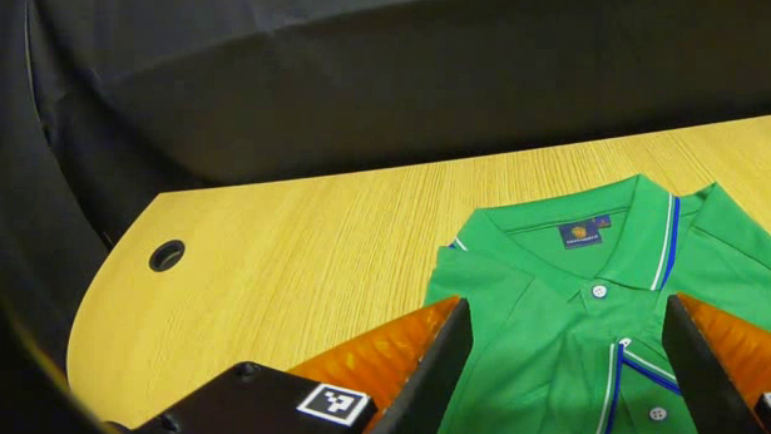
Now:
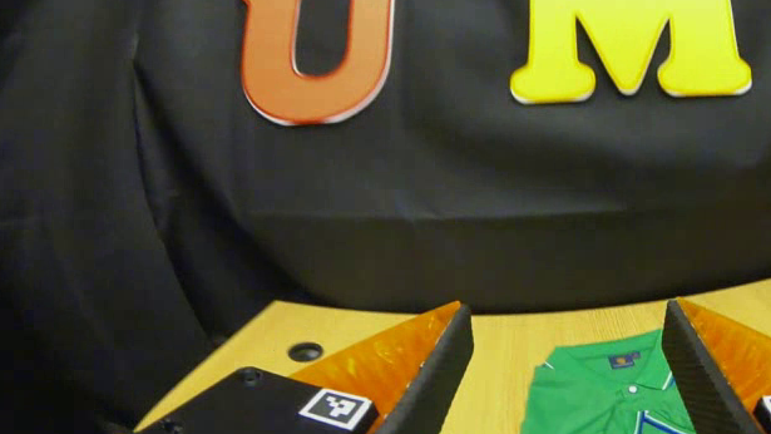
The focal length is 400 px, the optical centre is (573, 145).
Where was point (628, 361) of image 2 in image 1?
[590, 234]
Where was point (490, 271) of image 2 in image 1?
[389, 100]
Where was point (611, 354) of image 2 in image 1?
[563, 221]
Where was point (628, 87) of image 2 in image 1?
out of view
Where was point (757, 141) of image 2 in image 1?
out of view
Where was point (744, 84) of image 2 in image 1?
out of view
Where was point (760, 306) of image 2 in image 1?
out of view
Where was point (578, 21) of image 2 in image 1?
out of view
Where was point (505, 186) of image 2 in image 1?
out of view
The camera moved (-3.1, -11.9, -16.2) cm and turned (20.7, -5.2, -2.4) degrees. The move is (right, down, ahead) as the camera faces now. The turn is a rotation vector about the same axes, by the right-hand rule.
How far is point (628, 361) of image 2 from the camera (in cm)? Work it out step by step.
Same point in image 1: (590, 234)
Lens distortion: too large to triangulate
Depth by eye ≈ 38.0 cm
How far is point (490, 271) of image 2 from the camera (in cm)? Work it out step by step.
Same point in image 1: (389, 100)
Lens distortion: too large to triangulate
Depth by eye ≈ 50.7 cm
